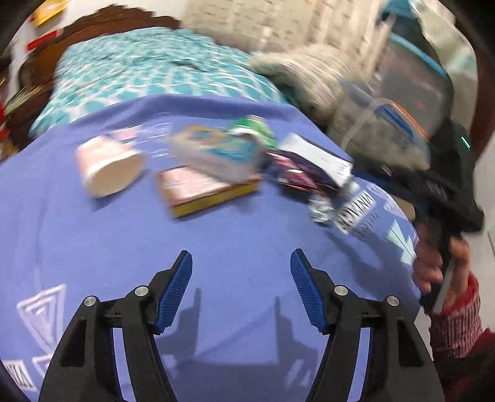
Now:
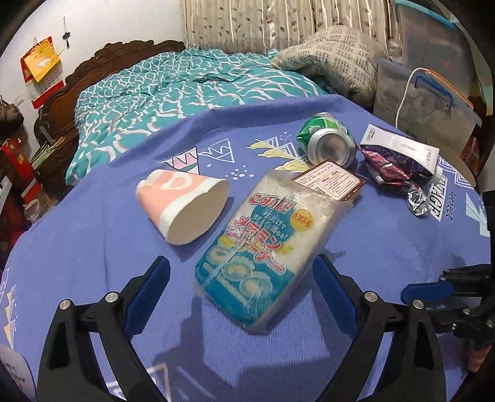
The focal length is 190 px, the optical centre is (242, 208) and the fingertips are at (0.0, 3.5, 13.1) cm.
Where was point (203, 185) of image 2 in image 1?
[123, 155]
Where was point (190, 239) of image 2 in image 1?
[104, 194]
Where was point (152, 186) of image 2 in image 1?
[90, 148]
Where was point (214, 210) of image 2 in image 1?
[128, 176]
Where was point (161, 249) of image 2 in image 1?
[84, 199]
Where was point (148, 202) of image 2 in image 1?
[82, 161]
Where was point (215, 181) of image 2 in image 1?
[132, 153]
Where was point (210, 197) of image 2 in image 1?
[125, 165]
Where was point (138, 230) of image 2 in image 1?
[72, 182]
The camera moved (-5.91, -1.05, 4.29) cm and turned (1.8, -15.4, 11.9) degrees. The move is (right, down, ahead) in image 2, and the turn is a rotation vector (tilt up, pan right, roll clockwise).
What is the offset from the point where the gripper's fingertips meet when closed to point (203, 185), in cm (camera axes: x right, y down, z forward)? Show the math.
Same point in image 1: (123, 155)
Lens distortion: too large to triangulate
Depth ≈ 17.9 cm
Right of the camera = (x - centre x) · depth / focal length = (203 - 242) · 17.9 / 190 = -3.7 cm
Down from the camera = (y - centre y) · depth / focal length = (185 - 208) · 17.9 / 190 = -2.2 cm
From the fingertips = (right, down, depth) - fingertips = (-3.7, -2.2, 17.9) - (0.0, 3.5, 13.1) = (-3.7, -5.7, 4.8) cm
Would the fingertips close on that exact spot? no
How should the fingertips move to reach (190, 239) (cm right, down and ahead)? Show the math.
Same point in image 1: (104, 194)
Lens distortion: too large to triangulate
Depth ≈ 17.3 cm
Right of the camera ≈ -4.9 cm
Down from the camera ≈ 3.0 cm
From the fingertips = (right, down, depth) - fingertips = (-4.9, 3.0, 17.3) - (0.0, 3.5, 13.1) = (-4.9, -0.5, 4.2) cm
Would the fingertips close on that exact spot? no
